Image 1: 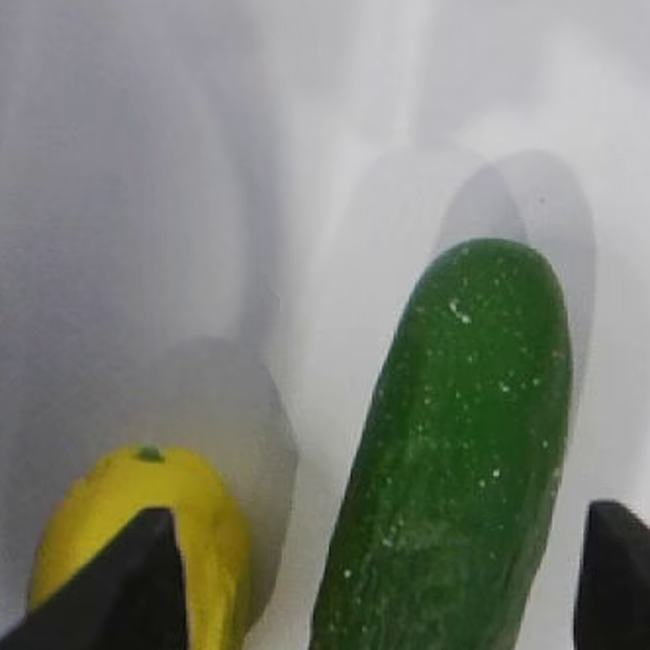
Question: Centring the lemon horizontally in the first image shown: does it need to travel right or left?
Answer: Right.

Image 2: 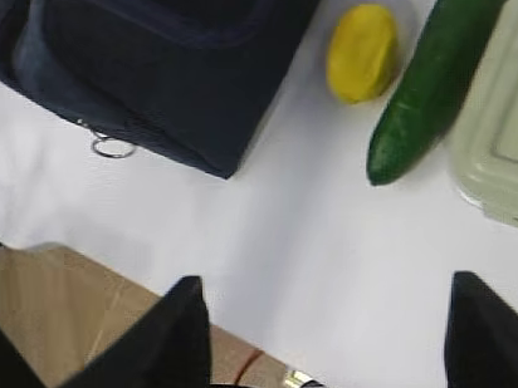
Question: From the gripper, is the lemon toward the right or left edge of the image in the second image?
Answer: Right.

